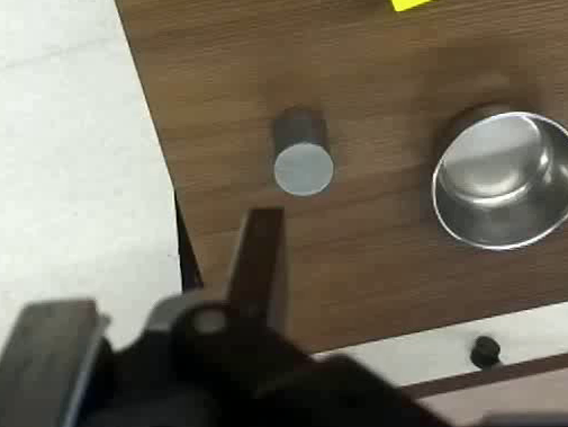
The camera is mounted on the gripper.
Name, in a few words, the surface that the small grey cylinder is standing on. A brown wood-grain surface
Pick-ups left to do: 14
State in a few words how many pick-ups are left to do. 14 pick-ups
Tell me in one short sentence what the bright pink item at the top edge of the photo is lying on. The item at the top edge is bright yellow, not pink, and it is on the brown wood-grain surface.
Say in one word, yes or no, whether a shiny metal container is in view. Yes
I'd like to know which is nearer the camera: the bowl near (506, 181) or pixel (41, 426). pixel (41, 426)
